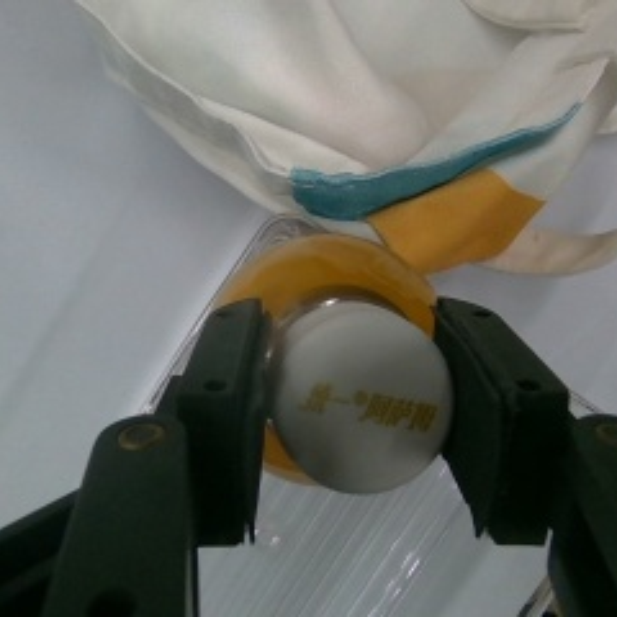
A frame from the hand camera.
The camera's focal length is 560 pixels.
What width must the gripper clear to close on the white cap? I need it in centimeters. Just the number. 2.8
